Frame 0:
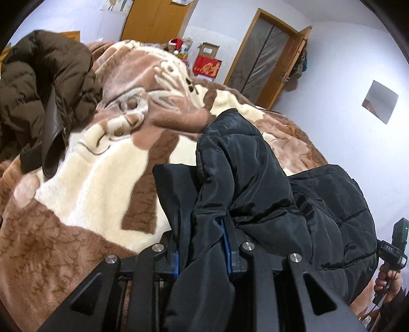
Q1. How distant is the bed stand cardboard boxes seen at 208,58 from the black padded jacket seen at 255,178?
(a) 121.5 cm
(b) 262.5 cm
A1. b

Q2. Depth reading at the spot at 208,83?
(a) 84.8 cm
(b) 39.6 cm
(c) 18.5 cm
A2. a

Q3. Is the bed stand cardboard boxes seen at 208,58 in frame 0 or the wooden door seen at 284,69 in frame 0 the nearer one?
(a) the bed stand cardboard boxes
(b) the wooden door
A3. b

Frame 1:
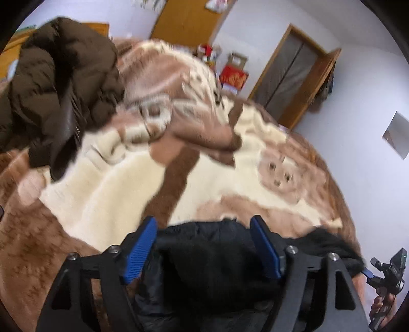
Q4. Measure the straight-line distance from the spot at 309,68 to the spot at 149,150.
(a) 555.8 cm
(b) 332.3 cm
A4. b

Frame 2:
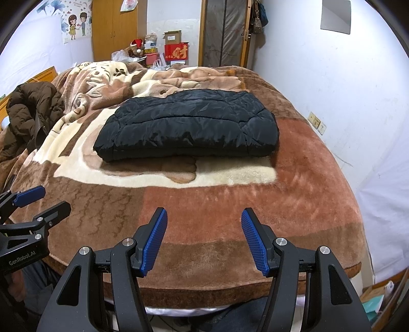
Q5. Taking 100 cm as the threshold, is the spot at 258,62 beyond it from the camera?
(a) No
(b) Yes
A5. b

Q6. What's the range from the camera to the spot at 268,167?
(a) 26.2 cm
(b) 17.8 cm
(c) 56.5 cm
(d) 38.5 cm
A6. d

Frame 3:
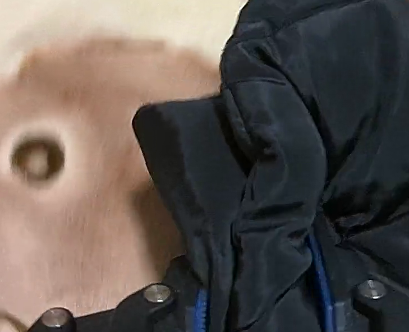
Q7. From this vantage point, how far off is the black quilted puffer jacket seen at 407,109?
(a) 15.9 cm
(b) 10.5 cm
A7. b

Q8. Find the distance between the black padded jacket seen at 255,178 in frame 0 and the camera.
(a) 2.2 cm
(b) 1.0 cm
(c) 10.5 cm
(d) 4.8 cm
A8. c

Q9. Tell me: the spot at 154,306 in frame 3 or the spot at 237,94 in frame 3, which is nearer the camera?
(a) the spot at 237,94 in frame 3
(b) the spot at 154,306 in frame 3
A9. b

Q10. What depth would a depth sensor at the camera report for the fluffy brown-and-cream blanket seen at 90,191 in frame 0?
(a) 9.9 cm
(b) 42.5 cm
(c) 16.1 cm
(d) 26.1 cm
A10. d

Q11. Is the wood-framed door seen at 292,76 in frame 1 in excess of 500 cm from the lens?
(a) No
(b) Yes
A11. a

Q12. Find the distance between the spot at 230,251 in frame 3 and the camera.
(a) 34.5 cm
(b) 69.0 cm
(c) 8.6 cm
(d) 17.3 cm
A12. c

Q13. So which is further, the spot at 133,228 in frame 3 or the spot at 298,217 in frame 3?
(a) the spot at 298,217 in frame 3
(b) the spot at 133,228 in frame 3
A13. b

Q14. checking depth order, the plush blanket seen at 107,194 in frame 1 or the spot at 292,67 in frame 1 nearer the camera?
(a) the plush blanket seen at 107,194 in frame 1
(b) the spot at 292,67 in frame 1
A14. a

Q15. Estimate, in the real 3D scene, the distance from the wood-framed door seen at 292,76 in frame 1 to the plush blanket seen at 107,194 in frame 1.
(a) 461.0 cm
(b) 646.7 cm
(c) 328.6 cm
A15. c

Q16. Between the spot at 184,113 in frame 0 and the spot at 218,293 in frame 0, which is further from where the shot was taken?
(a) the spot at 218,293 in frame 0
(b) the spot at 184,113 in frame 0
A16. b

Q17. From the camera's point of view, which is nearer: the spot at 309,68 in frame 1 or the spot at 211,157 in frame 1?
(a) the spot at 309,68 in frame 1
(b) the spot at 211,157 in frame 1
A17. b

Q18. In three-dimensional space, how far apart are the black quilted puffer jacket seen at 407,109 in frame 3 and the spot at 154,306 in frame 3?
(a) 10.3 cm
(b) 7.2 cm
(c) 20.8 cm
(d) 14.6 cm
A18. a

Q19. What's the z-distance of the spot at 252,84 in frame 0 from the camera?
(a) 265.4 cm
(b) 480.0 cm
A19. a

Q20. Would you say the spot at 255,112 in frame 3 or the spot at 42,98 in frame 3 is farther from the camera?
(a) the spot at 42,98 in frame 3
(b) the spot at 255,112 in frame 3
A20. a

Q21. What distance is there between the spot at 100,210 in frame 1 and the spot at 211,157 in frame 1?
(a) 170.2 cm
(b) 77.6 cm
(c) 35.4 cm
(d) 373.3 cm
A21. c

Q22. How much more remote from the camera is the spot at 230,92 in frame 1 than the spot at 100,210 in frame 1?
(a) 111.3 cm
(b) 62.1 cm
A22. b

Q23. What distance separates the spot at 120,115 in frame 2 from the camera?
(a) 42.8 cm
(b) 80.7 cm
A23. a

